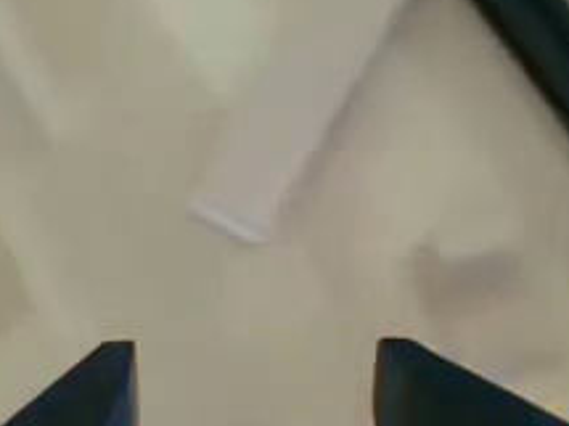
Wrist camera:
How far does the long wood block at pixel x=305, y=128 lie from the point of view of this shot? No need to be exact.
about 31 cm

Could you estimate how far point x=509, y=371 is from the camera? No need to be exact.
about 30 cm

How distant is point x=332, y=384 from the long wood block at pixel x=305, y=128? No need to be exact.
about 9 cm

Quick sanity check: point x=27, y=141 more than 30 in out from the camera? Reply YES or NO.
NO

